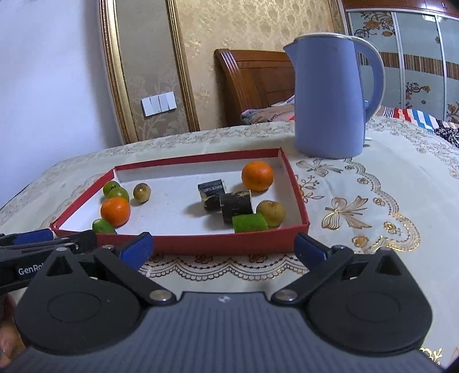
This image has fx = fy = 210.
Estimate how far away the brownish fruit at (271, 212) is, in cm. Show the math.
Real span ≈ 3.0 cm
Edges: (263, 200), (280, 223)
Span in the image = √((280 − 263)² + (223 − 200)²) = 29 px
Depth = focal length × real span / span in the image = 210 × 3.0 / 29 = 21.7 cm
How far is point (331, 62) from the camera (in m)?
0.29
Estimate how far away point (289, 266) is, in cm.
17.3
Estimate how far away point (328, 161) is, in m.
0.34
